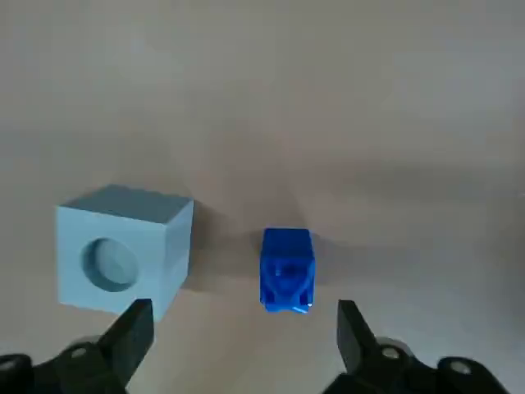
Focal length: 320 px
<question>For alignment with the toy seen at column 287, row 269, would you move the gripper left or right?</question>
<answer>That's right.</answer>
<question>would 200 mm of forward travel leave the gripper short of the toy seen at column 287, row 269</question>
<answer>No</answer>
